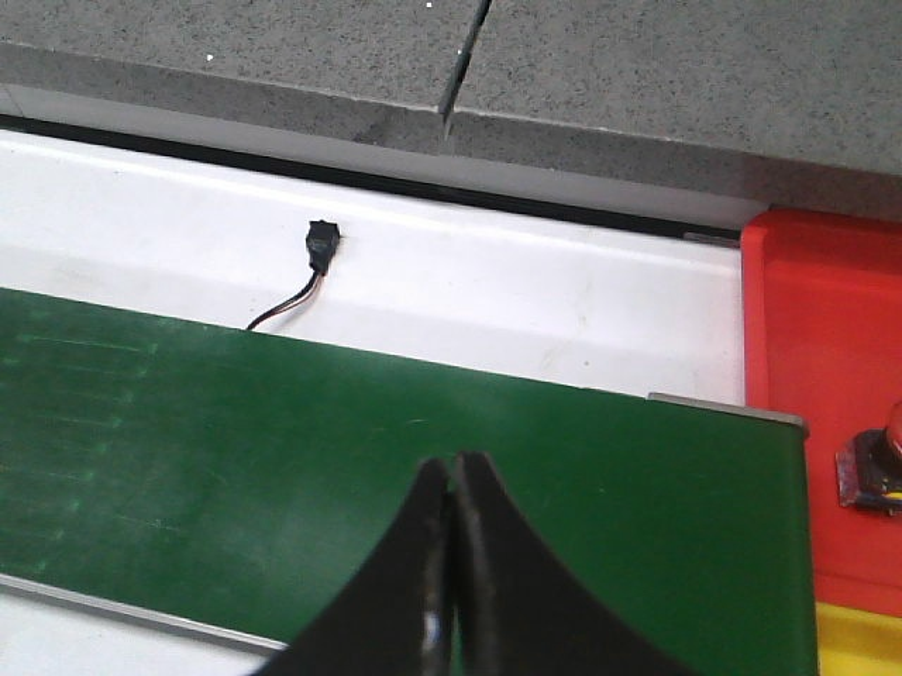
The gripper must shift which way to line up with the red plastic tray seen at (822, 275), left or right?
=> Right, judging by the image.
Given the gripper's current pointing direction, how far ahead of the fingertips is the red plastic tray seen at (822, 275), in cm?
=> 36.5 cm from the fingertips.
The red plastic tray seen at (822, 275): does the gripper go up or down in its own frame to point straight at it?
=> Go down.
